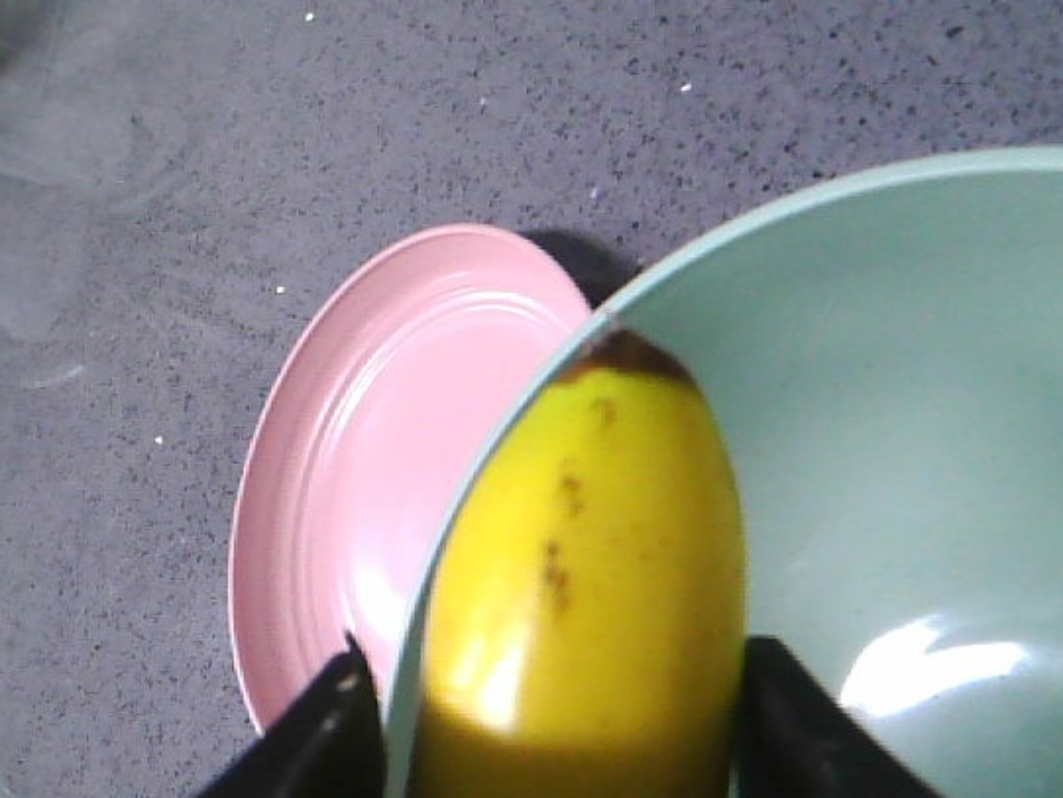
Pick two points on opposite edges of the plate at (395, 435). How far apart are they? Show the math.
Physical size ≈ 19.6 cm
Edge pixels: (244, 696), (496, 228)
Size in the image = √((496 − 244)² + (696 − 228)²) = 532 px
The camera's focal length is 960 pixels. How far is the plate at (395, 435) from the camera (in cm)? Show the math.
Depth = focal length × physical size ÷ size in the image = 960 × 19.6 ÷ 532 = 35.4 cm
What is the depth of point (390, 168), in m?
0.42
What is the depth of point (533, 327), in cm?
32.0
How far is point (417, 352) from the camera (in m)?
0.36
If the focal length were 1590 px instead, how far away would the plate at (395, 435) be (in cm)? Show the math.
Depth = focal length × physical size ÷ size in the image = 1590 × 19.6 ÷ 532 = 58.6 cm
